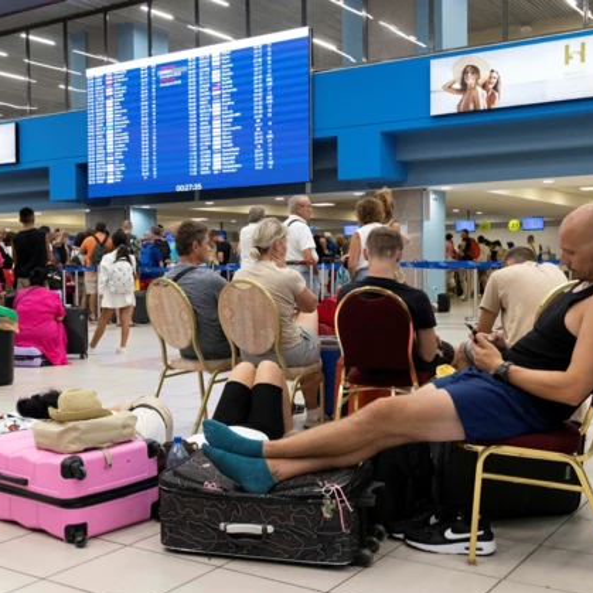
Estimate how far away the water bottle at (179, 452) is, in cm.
326.0
